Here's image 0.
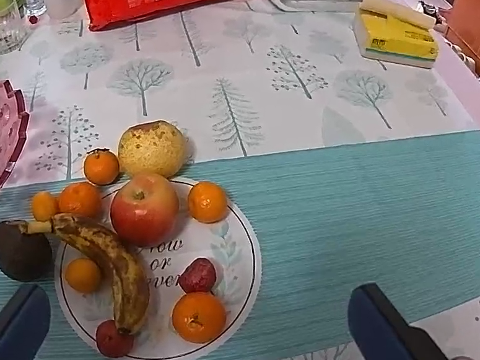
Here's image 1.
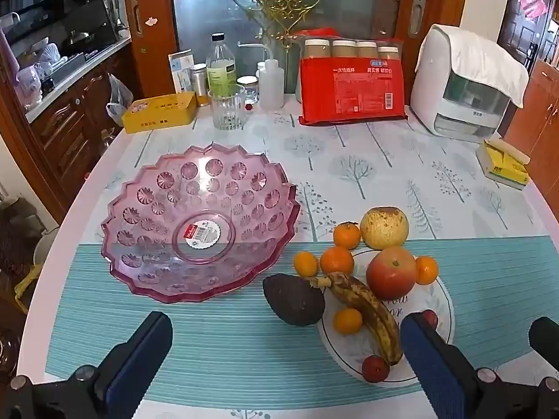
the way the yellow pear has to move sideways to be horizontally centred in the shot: left.
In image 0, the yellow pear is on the left.
